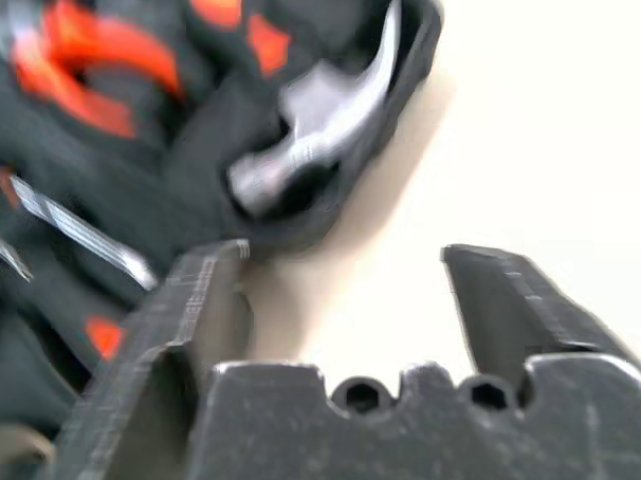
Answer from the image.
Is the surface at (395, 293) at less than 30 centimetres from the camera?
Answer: yes
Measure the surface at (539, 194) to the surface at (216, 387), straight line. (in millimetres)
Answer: approx. 160 millimetres
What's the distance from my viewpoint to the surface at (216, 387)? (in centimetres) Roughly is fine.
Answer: approx. 6 centimetres
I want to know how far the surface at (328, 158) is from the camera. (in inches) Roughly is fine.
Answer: approx. 7 inches
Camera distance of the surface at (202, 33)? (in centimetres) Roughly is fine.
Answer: approx. 20 centimetres
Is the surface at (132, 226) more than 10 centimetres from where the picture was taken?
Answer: yes
